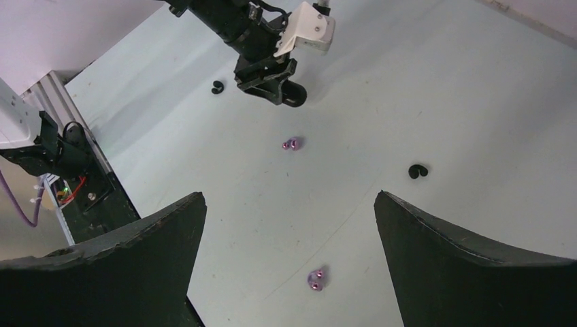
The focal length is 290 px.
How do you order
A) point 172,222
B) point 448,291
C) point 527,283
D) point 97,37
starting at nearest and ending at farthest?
point 527,283 < point 448,291 < point 172,222 < point 97,37

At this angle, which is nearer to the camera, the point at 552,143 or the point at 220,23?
the point at 220,23

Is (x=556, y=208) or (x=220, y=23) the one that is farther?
(x=556, y=208)

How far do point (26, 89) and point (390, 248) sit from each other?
0.924 metres

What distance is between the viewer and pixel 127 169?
558 mm

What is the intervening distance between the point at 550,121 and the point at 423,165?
190 millimetres

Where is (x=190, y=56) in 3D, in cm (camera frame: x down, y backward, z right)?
(-23.1, -62.4, -21.4)

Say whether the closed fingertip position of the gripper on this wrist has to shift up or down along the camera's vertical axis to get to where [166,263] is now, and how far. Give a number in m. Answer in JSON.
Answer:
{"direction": "down", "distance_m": 0.018}

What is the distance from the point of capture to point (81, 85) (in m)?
0.671

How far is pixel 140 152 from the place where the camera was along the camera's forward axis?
56.5 centimetres

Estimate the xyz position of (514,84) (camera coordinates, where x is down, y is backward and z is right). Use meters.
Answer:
(-0.125, -0.453, 0.349)

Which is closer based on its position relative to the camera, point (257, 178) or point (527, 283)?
point (527, 283)

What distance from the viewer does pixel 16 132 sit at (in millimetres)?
419

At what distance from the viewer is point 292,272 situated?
0.429 metres

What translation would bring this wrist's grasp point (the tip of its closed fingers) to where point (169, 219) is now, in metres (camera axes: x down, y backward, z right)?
(0.003, 0.044, -0.044)

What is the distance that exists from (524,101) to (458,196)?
0.607 ft

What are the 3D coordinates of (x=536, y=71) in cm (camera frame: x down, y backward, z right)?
(-14.6, -45.3, 38.4)

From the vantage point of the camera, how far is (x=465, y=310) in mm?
74

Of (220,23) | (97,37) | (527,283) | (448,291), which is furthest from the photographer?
(97,37)

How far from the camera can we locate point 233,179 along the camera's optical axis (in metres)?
0.501

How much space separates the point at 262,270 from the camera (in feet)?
1.439

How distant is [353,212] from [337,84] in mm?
230

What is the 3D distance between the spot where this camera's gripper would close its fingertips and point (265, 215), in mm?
326

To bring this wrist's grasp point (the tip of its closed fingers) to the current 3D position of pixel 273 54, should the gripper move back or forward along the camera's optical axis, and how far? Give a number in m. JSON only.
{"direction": "forward", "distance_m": 0.226}

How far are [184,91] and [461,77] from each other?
0.509m

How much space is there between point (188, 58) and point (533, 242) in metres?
0.671

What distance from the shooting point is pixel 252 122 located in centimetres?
53.2
